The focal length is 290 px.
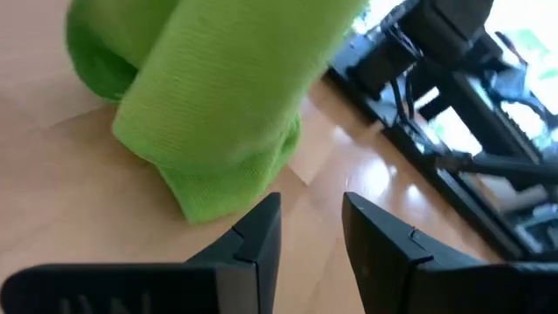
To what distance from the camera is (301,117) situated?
31.0cm

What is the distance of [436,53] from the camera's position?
314 millimetres

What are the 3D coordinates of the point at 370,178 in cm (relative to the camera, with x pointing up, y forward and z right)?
(-2.4, 32.4, 10.5)

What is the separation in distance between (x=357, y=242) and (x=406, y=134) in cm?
33.3

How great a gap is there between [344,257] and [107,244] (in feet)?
0.570

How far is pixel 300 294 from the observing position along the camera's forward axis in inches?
7.68

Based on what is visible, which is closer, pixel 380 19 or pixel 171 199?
pixel 171 199

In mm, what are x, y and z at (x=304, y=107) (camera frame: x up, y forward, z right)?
(56, 322, 29)

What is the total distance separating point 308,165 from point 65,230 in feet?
0.628

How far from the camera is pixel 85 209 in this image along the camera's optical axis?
0.488ft

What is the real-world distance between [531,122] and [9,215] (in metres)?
0.826

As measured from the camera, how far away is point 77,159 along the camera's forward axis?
159mm

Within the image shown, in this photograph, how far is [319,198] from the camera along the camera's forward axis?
0.846 feet

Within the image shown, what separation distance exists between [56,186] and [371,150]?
0.316 m

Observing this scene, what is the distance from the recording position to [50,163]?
15.1 cm

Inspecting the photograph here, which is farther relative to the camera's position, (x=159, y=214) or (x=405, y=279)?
(x=159, y=214)

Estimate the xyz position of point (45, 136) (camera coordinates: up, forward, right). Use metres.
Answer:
(0.011, 0.156, -0.128)

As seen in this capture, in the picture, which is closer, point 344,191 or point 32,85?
point 32,85

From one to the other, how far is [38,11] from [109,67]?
3.60 inches

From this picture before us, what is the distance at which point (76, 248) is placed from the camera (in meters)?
0.138

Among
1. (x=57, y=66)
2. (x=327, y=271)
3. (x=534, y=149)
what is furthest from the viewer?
(x=534, y=149)

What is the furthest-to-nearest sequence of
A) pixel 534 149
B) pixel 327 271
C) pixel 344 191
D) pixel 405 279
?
pixel 534 149 → pixel 344 191 → pixel 327 271 → pixel 405 279

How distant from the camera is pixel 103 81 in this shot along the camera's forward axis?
0.160m
